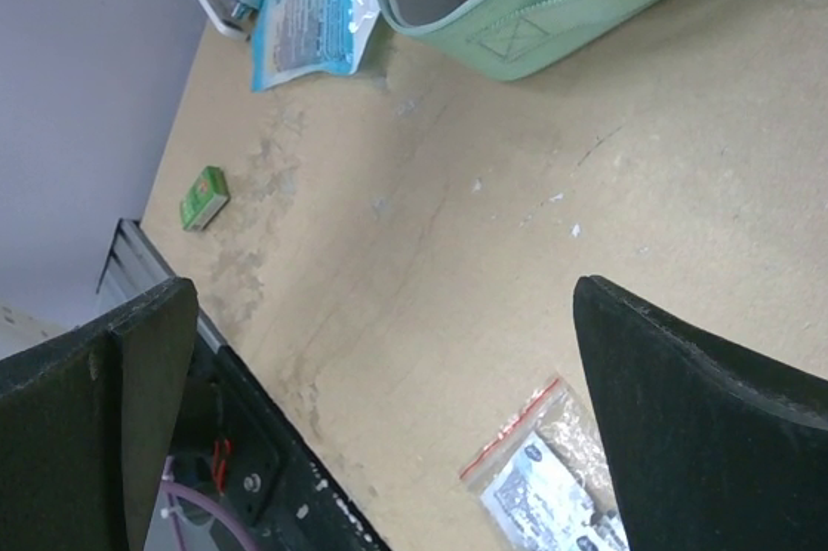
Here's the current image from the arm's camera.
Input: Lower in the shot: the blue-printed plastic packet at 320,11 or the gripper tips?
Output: the gripper tips
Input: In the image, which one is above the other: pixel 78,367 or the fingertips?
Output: the fingertips
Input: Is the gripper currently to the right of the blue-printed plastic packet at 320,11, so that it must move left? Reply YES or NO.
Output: YES
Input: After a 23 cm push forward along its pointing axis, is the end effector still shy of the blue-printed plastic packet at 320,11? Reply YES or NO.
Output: YES
